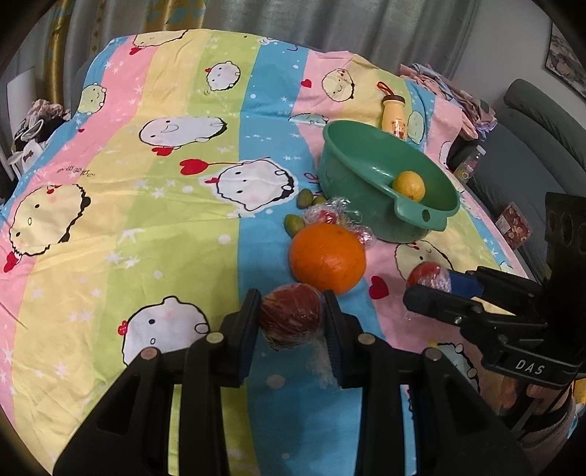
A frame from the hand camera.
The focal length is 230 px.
**Question:** Report the depth value at the spot at pixel x=286, y=290. In mm, please. Number only.
**Answer:** 110

**Question:** I want to know how far the spot at pixel x=332, y=312 is from the camera. In mm, please. Number only.
**Answer:** 97

**Question:** Please give distance of the spot at pixel x=383, y=317 from the spot at pixel x=332, y=312. In mm, please. Number only.
**Answer:** 115

